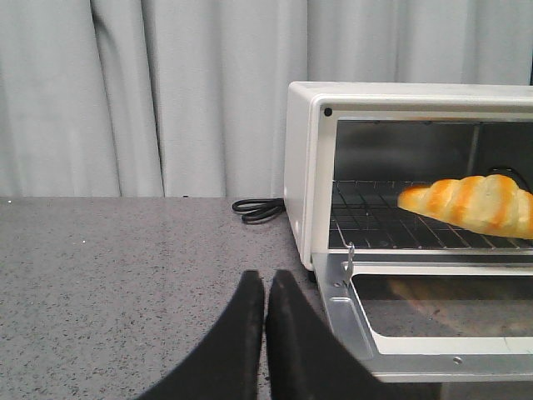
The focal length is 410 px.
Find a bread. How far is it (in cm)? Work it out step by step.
Pixel: (489, 204)
Edge pixels: (464, 228), (470, 177)
Size in pixels = sqrt((470 - 464)**2 + (228 - 177)**2) = 51 px
True size ~ 5.2 cm
Depth = focal length * true size / size in pixels = 410 * 5.2 / 51 = 41.8 cm
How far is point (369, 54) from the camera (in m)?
0.671
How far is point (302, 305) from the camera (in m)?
0.091
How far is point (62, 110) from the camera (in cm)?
65.5
